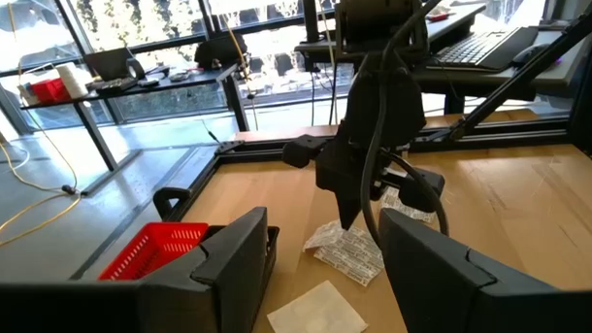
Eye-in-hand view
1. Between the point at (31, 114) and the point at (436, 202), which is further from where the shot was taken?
point at (31, 114)
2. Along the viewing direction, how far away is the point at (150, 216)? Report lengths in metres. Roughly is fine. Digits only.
2.1
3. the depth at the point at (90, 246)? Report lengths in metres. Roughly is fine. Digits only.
1.9
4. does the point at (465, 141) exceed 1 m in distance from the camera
No.
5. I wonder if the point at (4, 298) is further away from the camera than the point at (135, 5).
No.
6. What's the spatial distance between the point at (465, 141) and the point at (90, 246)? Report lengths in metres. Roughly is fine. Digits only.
2.1
